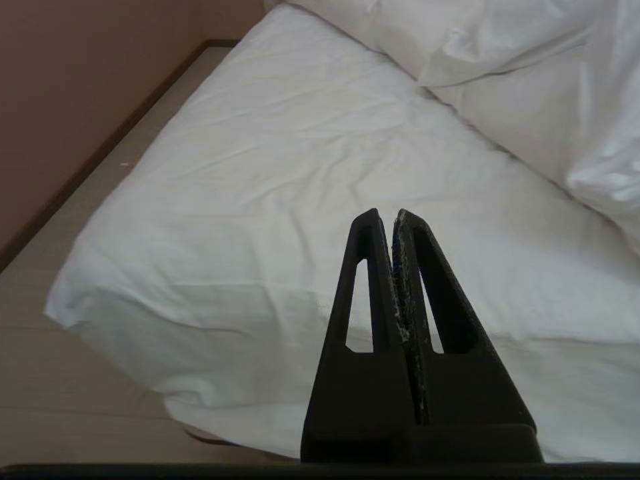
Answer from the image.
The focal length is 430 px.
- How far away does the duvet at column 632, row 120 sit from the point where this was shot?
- Roughly 32.2 centimetres from the viewpoint.
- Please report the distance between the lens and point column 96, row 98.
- The camera is 163.6 centimetres from point column 96, row 98.
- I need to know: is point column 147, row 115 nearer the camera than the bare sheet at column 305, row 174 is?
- no
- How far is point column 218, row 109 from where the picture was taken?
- Point column 218, row 109 sits about 71.0 centimetres away.
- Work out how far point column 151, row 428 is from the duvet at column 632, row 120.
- It comes to 97.7 centimetres.
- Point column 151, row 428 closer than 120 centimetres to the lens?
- yes
